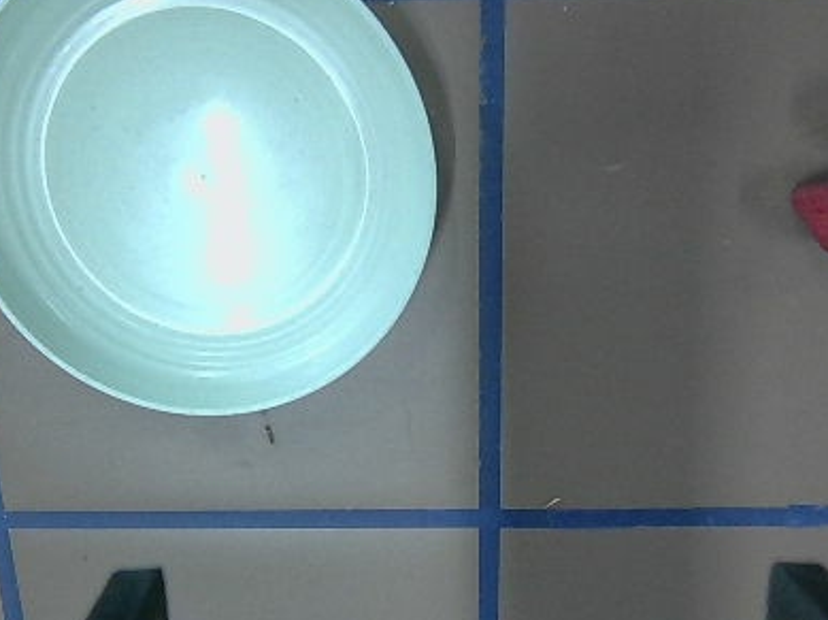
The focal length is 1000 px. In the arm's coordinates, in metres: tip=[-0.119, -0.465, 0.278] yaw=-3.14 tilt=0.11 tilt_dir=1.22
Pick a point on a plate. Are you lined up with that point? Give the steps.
Plate: pixel (190, 143)
Going straight down, the gripper lands at: (459, 231)
Offset right in the image ≈ -0.111 m
Offset up in the image ≈ 0.040 m
Image right, in the arm's axes = (cos(yaw), sin(yaw)) = (cos(-3.14), sin(-3.14)) = (-1.000, -0.002)
Image up, in the arm's axes = (-sin(yaw), cos(yaw)) = (0.002, -1.000)
Move = offset right × image right + offset up × image up = -0.111 × (-1.000, -0.002) + 0.040 × (0.002, -1.000) = (0.111, -0.040) m
Goal = tip + move = (-0.119, -0.465) + (0.111, -0.040) = (-0.008, -0.505) m
Length of the move = √(0.111² + (-0.040)²) = 0.118 m
Lined up (within 0.02 m)? 0.118 ≥ 0.02, so no
